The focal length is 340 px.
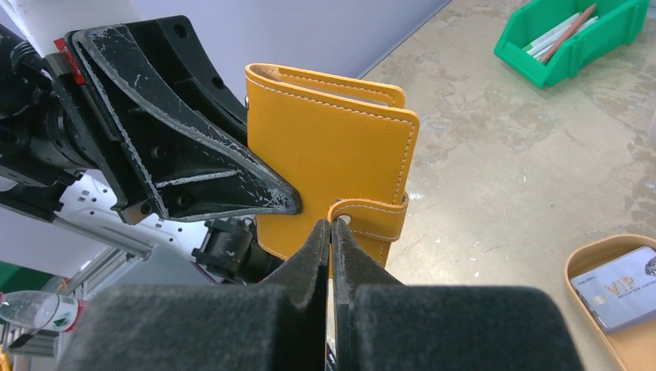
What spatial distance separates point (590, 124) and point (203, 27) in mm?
650

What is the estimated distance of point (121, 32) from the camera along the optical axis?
154 mm

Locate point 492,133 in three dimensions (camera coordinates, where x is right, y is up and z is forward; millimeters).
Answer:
(255, 93, 540)

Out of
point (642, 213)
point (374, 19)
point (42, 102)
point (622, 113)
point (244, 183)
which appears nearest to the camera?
point (244, 183)

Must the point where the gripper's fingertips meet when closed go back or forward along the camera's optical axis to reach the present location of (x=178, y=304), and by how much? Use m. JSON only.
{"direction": "back", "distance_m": 0.116}

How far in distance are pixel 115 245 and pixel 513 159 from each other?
0.812 metres

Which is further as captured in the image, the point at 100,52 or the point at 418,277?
the point at 418,277

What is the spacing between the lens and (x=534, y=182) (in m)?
0.472

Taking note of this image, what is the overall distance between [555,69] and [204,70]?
0.514m

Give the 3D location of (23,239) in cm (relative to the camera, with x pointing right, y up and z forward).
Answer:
(-75.1, -11.6, 80.3)

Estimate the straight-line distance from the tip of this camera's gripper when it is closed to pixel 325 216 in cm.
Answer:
1.4

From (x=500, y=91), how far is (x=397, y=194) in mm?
526

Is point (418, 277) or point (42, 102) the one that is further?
point (418, 277)

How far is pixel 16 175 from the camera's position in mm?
242

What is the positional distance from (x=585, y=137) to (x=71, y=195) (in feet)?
2.344

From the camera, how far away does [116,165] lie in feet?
0.568

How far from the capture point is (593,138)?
0.462 meters

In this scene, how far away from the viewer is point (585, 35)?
456 millimetres

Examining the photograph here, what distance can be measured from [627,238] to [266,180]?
0.407m

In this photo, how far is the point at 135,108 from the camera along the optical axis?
0.537 ft

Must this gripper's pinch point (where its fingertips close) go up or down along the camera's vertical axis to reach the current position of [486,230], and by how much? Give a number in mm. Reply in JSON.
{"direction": "down", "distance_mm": 41}

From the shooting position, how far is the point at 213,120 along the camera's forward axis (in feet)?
0.578

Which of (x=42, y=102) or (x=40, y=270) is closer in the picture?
(x=42, y=102)

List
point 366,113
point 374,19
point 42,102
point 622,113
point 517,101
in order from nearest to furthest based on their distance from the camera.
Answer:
point 366,113 → point 42,102 → point 622,113 → point 517,101 → point 374,19

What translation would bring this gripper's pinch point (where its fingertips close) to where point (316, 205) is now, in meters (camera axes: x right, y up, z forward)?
(-0.007, 0.008, 0.013)

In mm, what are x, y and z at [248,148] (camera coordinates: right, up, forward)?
(-42, 21, 165)

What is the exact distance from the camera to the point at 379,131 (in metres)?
0.134
